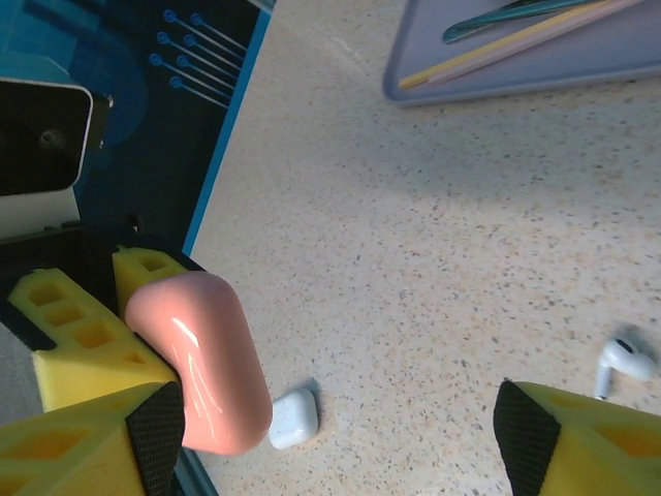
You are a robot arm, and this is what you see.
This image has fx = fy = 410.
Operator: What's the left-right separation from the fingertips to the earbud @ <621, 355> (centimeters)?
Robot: The horizontal offset in the image from the tool tip to the earbud @ <621, 355> is 13.6 cm to the right.
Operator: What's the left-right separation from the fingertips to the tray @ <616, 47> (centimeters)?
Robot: The horizontal offset in the image from the tool tip to the tray @ <616, 47> is 16.5 cm to the right.
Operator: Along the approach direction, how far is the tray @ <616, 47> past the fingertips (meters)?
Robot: The tray @ <616, 47> lies ahead of the gripper tips, along the gripper axis, by 0.197 m.
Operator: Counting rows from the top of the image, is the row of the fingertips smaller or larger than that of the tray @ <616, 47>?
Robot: The row number is larger for the fingertips.
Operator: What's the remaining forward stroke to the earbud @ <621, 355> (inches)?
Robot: Looking down the gripper's axis, the fingertips are behind the earbud @ <621, 355> by 3.2 in.
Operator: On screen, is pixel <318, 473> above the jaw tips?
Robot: No.
